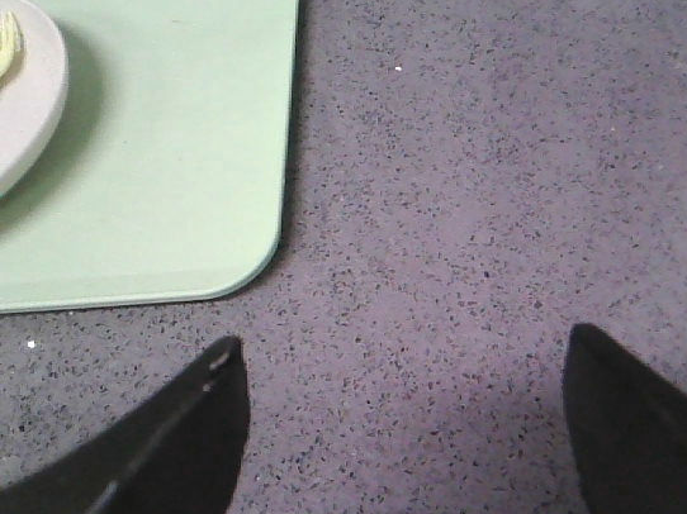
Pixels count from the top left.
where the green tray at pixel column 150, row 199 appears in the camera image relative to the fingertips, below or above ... above
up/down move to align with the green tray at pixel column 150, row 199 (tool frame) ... down by 43 mm
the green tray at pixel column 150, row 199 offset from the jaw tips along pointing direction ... 215 mm
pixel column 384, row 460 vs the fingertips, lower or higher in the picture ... lower
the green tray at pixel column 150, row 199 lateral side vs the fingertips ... left
